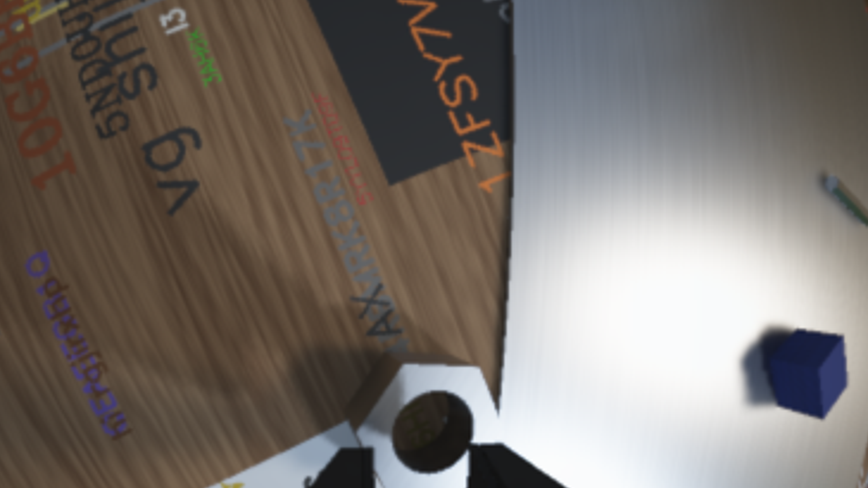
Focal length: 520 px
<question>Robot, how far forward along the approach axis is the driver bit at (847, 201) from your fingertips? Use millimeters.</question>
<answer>82 mm.</answer>
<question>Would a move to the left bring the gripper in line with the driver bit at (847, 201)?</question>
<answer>No.</answer>
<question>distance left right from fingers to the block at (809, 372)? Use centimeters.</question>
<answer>15.8 cm to the right.</answer>
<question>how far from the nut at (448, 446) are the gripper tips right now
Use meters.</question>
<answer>0.027 m.</answer>
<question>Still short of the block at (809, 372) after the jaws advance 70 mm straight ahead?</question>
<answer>No.</answer>
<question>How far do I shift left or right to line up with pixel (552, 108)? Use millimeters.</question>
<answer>42 mm to the right.</answer>
